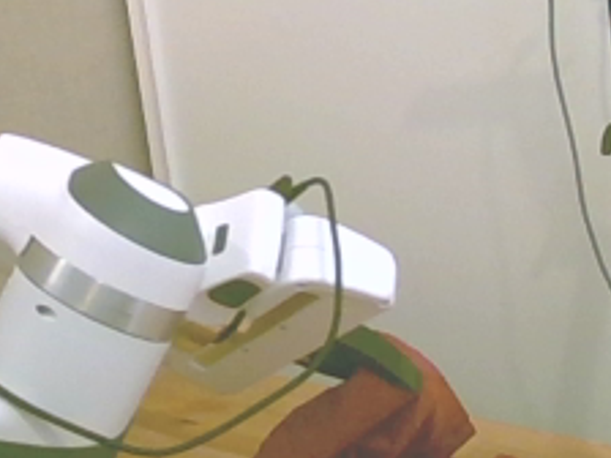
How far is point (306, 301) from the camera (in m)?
0.668
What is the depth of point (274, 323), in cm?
69.6
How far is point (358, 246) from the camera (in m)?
0.653
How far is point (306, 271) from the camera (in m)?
0.631
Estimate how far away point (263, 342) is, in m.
0.719
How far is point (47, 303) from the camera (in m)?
0.547
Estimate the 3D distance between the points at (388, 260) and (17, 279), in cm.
23.1
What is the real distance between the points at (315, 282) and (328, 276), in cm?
0.9
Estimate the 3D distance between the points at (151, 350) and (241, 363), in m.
0.196
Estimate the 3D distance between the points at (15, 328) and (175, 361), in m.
0.222
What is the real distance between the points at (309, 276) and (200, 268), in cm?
9.1
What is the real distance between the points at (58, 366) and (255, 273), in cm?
13.6
